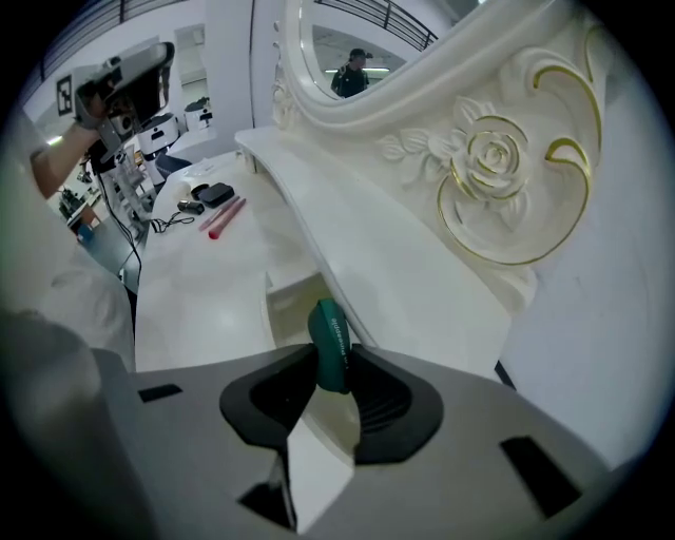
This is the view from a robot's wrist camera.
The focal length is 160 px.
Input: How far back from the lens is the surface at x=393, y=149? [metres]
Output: 0.155 m
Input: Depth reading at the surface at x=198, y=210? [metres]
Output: 0.254 m
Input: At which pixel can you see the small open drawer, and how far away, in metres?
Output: x=286, y=306, 0.155 m
